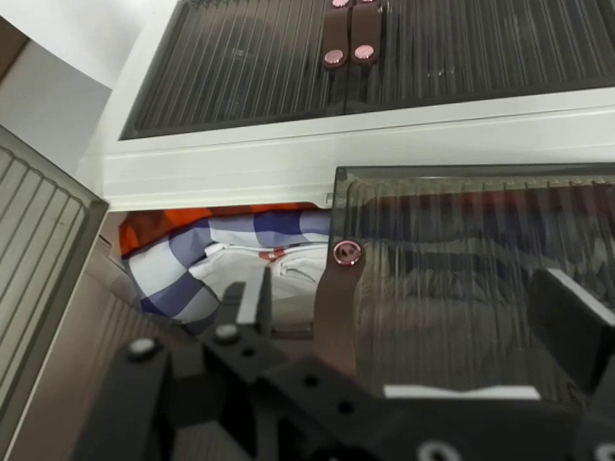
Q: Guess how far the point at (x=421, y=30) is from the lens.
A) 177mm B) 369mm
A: B
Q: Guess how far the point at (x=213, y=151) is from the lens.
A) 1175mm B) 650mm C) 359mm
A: C
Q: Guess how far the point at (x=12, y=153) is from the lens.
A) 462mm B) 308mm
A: B
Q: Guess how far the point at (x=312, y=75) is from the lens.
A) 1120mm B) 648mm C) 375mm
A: C
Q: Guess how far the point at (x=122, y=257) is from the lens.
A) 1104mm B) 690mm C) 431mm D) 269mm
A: C
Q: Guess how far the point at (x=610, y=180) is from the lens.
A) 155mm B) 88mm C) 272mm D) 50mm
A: C
